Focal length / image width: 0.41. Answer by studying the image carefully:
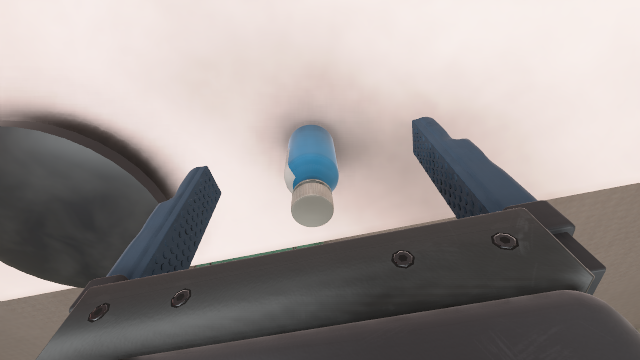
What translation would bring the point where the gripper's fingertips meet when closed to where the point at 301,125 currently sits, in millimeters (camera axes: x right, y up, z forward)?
(-9, 31, 63)

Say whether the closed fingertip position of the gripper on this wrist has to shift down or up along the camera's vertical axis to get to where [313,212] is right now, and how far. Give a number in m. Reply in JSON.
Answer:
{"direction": "down", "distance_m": 0.030}

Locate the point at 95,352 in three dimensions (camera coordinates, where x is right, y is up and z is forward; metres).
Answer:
(-0.046, -0.035, 0.057)

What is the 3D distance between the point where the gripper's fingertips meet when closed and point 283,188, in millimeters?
101

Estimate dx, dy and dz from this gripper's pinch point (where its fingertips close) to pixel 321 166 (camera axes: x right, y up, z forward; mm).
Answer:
(6, -3, 18)

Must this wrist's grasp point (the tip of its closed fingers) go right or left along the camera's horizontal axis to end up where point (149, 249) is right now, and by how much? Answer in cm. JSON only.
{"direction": "left", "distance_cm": 5.7}

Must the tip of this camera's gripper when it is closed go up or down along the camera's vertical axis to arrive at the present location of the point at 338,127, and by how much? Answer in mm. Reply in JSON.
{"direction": "up", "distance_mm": 30}

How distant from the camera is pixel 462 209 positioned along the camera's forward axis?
0.098 metres

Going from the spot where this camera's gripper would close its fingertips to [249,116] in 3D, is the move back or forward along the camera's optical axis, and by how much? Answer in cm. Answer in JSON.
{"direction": "forward", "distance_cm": 5.7}

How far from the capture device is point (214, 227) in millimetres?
269

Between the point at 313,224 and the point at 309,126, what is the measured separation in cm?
8.3

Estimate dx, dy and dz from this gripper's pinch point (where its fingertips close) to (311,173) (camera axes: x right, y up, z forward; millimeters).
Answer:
(0, -8, 15)

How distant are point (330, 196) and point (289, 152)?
53mm

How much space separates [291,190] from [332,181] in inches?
1.08

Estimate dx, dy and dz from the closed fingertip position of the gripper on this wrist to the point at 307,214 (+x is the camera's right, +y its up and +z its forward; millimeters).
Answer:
(-2, -31, 2)

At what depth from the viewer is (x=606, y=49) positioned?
0.192 meters

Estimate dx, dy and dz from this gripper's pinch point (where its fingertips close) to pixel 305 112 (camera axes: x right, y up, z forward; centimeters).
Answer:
(-0.6, 3.9, 5.7)

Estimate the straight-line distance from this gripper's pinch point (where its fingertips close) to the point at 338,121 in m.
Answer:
0.073

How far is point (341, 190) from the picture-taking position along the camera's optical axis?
25.1 cm

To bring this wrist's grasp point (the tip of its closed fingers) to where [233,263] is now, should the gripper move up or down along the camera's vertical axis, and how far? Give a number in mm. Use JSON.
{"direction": "down", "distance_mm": 32}
